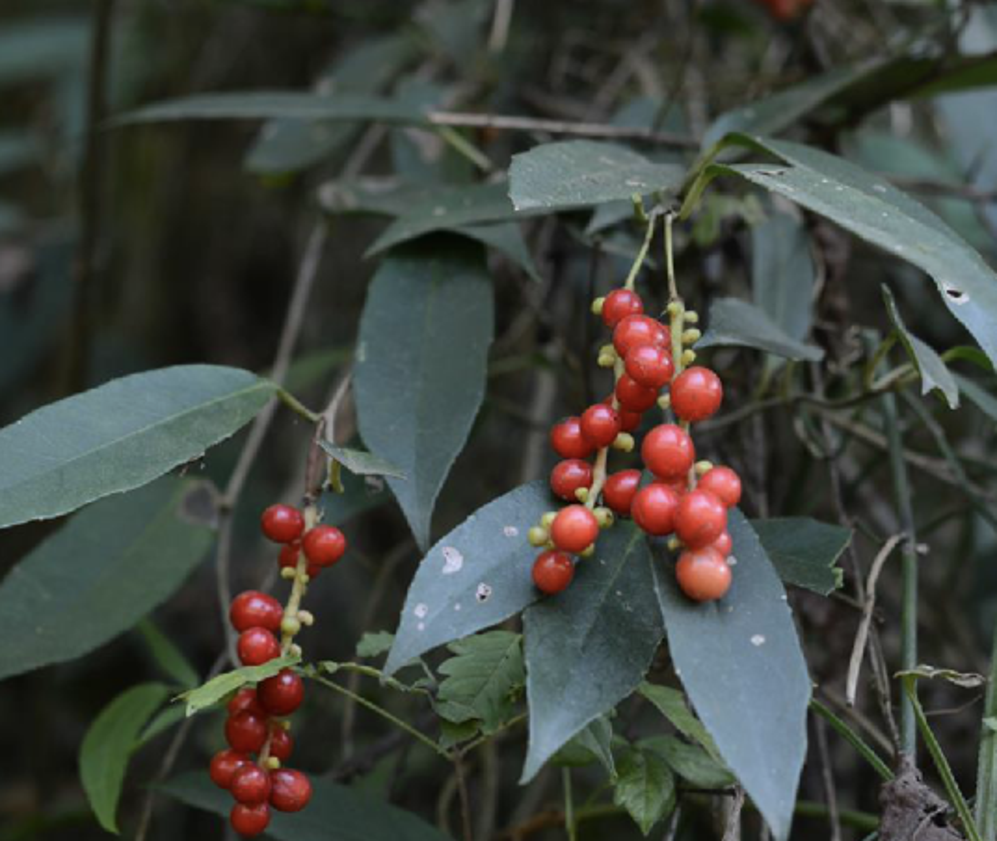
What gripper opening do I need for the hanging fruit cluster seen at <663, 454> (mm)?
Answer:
Around 34 millimetres.
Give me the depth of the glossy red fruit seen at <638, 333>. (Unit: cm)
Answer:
Around 33.6 centimetres.
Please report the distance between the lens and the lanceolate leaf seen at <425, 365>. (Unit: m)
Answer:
Around 0.413 metres.
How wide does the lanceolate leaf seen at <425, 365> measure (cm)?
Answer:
Around 2.9 centimetres.
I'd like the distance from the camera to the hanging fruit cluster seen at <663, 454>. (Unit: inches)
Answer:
Around 12.8 inches.
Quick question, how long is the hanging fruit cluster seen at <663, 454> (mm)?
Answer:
Around 62 millimetres.
